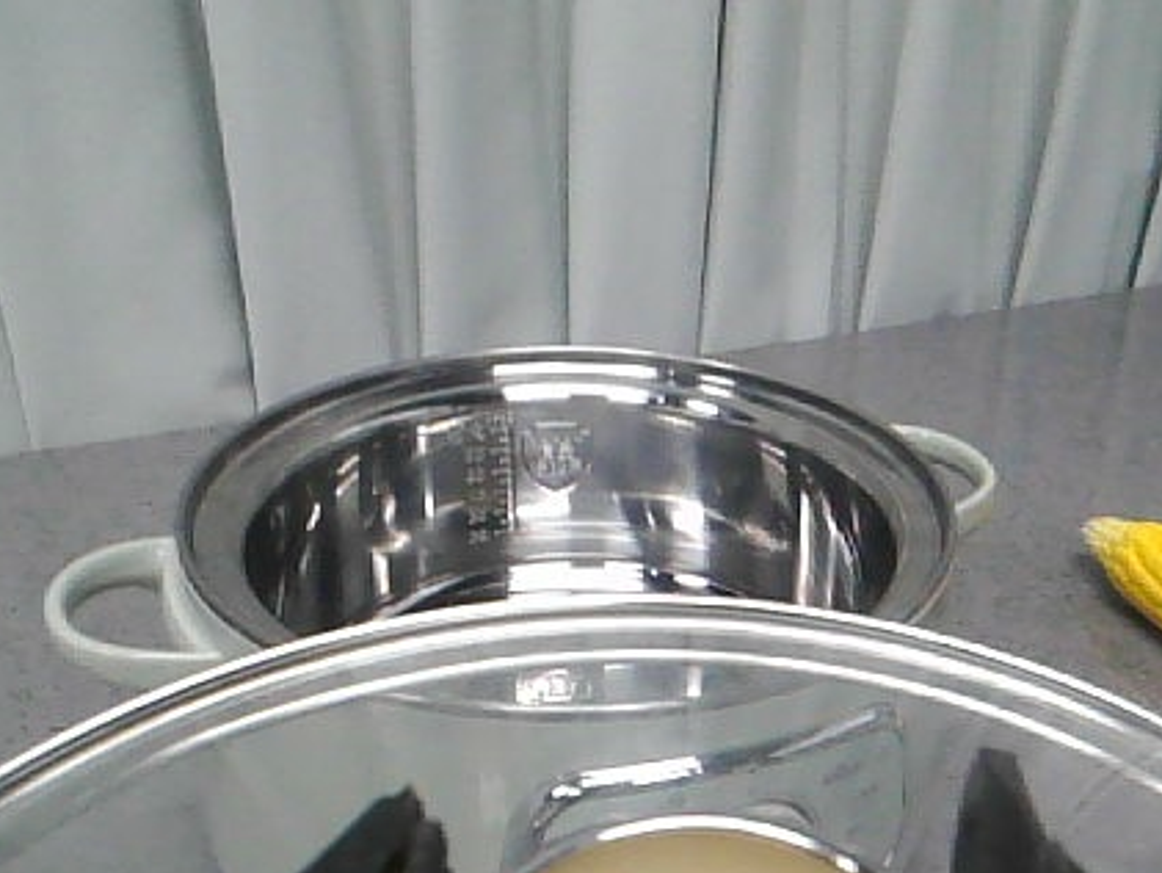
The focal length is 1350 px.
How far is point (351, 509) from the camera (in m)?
0.48
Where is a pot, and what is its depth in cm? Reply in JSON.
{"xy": [509, 471], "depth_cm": 52.3}
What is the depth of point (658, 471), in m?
0.53
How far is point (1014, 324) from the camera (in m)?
0.98
